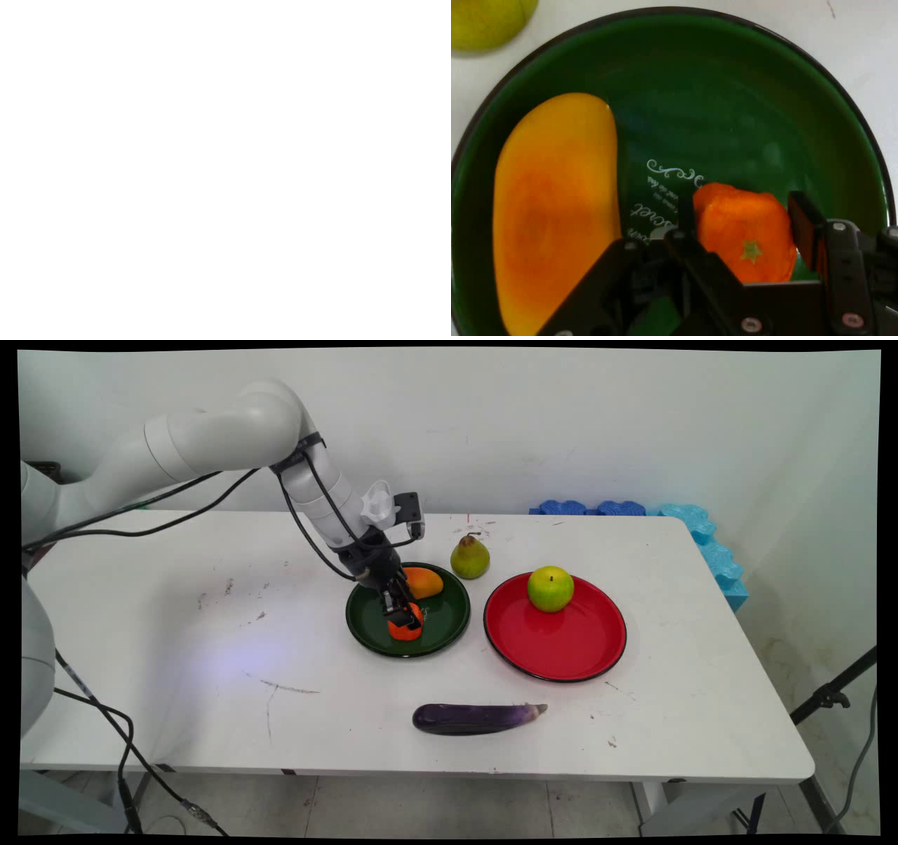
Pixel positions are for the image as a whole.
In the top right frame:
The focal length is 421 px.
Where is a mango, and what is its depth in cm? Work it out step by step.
Pixel: (556, 209)
Edge pixels: (493, 217), (618, 211)
Size in pixels = √((618 - 493)² + (217 - 211)²) = 125 px
True size ≈ 5.6 cm
Distance = focal length · true size / size in pixels = 421 · 5.6 / 125 = 18.9 cm
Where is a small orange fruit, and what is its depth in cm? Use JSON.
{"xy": [747, 237], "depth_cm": 17.7}
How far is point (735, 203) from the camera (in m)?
0.180
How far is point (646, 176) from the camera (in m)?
0.236
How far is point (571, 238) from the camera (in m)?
0.189
